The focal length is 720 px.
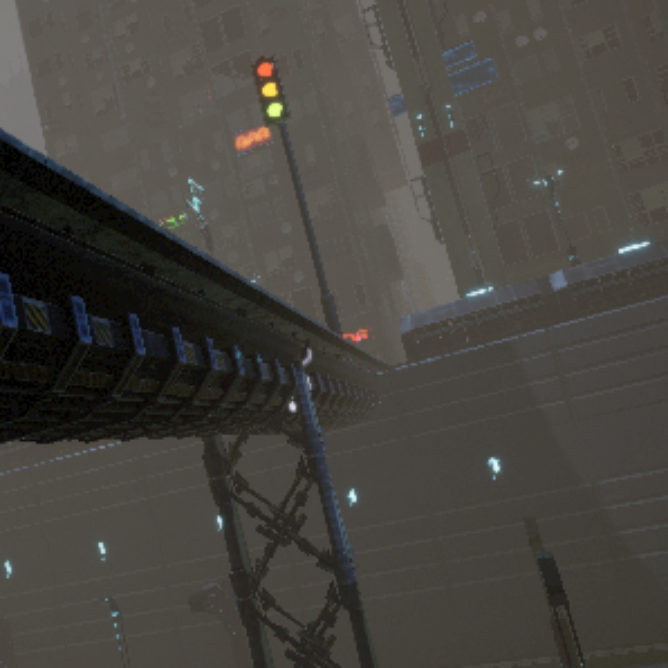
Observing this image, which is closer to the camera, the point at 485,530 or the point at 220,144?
the point at 485,530

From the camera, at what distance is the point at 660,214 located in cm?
4019

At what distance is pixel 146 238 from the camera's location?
8.99m

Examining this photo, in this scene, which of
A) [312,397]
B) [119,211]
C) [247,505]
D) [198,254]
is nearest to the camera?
[119,211]

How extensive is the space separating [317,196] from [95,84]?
17824 millimetres

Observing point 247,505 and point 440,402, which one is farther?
point 440,402

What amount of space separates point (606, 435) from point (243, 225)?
24.1 metres

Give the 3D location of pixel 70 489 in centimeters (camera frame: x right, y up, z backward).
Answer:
(-1269, -751, -3239)

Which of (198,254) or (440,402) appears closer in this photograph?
(198,254)

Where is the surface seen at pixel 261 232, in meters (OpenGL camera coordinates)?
(-4.53, 5.88, -42.60)

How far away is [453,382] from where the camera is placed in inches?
1170

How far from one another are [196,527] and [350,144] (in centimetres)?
2647

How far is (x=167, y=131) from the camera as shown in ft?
146

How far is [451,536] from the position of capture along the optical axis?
29.0 m

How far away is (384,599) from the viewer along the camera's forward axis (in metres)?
29.1

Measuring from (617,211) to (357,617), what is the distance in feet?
98.9

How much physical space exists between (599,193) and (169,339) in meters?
35.1

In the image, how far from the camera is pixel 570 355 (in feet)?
95.4

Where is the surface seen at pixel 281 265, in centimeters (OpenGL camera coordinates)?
(-331, 385, -4210)

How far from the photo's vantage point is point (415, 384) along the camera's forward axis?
30082mm

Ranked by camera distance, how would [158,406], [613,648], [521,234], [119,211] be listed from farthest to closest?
[521,234], [613,648], [158,406], [119,211]

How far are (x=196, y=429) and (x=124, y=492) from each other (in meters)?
19.9

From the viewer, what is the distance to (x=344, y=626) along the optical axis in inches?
1161
